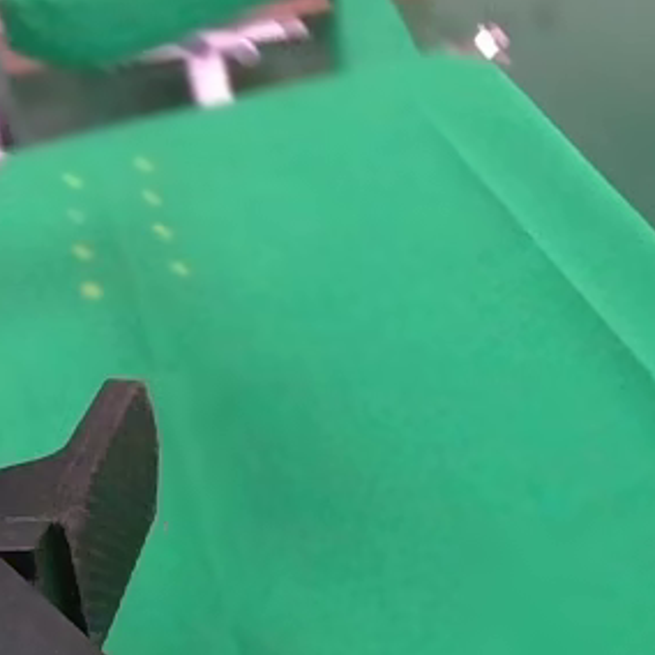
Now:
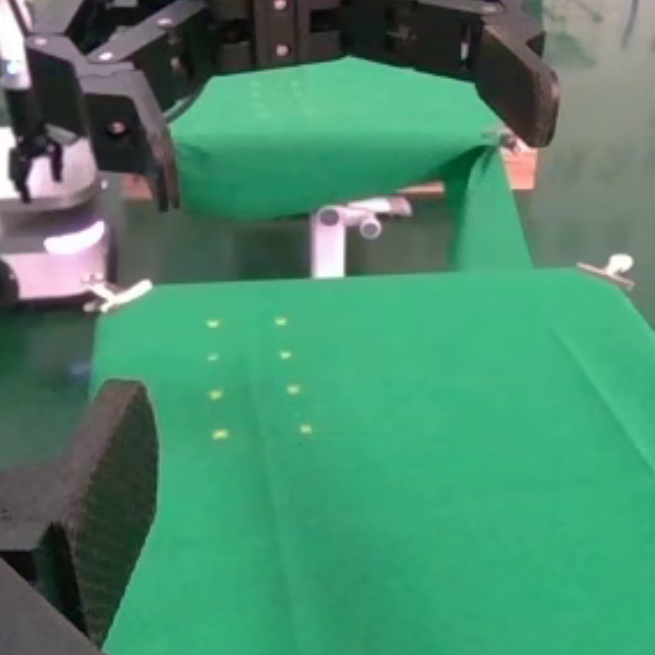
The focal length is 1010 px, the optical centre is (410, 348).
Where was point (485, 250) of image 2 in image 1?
[364, 45]
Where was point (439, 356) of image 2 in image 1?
[314, 170]
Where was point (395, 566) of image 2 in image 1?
[285, 392]
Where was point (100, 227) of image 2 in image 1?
out of view
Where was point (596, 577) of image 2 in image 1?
[491, 365]
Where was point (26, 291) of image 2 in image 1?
out of view
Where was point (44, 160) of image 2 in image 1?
out of view
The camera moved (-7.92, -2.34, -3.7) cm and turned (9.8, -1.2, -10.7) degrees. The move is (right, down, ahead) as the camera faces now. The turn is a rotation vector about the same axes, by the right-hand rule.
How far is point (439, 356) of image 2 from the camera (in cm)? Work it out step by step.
In image 1: (314, 170)
Lens distortion: small
Without the rotation = (314, 170) rotated by (-9.8, 1.2, 10.7) degrees = (355, 331)
Disparity in x = 355 - 439 = -84 px
Pixels from centre = 355 - 410 = -55 px
Depth = (focal length * move right - pixels from centre * move ahead) / disparity = (1010 * (-7.92) - (-55) * (-3.7)) / (-84) = (-7999.2 - 203.5) / (-84) = -8202.7 / (-84) = 97.7 cm
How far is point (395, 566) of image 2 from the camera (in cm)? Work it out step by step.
In image 1: (285, 392)
Lens distortion: small
Without the rotation = (285, 392) rotated by (-9.8, 1.2, 10.7) degrees = (282, 544)
Disparity in x = 282 - 395 = -113 px
Pixels from centre = 282 - 410 = -128 px
Depth = (focal length * move right - pixels from centre * move ahead) / disparity = (1010 * (-7.92) - (-128) * (-3.7)) / (-113) = (-7999.2 - 473.6) / (-113) = -8472.8 / (-113) = 75.0 cm
